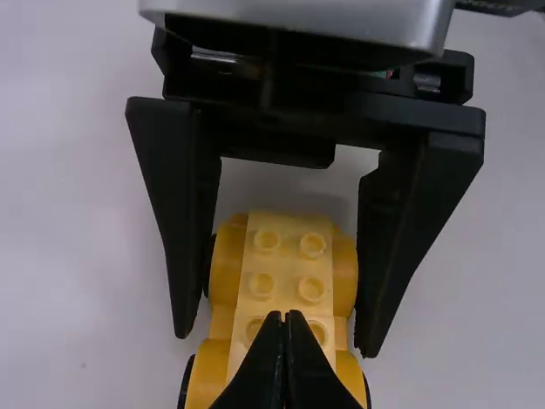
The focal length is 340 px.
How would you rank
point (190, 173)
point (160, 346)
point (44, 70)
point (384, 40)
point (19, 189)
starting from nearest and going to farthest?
point (384, 40), point (190, 173), point (160, 346), point (19, 189), point (44, 70)

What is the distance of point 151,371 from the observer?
0.130 meters

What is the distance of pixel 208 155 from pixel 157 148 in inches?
0.80

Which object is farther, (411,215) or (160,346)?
(160,346)

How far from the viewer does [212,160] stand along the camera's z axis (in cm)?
12.1

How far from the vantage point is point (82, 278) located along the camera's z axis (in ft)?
0.481

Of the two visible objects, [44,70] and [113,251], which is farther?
[44,70]

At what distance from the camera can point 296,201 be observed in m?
0.179

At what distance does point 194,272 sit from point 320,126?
0.201 feet

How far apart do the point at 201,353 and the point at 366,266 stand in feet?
0.212

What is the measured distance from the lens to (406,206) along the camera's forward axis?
0.100 meters

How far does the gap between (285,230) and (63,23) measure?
0.237 meters

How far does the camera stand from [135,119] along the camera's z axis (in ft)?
0.313

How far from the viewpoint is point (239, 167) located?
0.614 ft

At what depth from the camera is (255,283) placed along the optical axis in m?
0.112

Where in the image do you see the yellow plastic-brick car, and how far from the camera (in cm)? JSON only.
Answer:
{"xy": [287, 274], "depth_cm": 11.5}

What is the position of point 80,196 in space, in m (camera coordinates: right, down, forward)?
(-0.094, -0.004, 0.168)

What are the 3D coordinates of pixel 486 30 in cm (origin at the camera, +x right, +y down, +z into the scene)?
(19.1, -15.5, 29.8)
